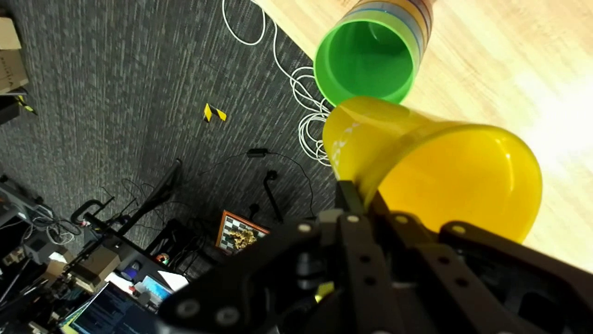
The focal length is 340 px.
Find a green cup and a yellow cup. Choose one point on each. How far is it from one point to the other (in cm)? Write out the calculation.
Green cup: pixel (367, 57), depth ≈ 37.6 cm
Yellow cup: pixel (451, 170), depth ≈ 21.0 cm
Difference in the image plane ≈ 12.5 cm
Depth difference = 37.6 − 21.0 = 16.6 cm
Straight-line distance = √(difference in the image plane² + depth difference²) = √(12.5² + 16.6²) = 20.8 cm
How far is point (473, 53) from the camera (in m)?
0.485
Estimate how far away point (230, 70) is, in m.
1.921
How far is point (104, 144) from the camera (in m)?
2.942
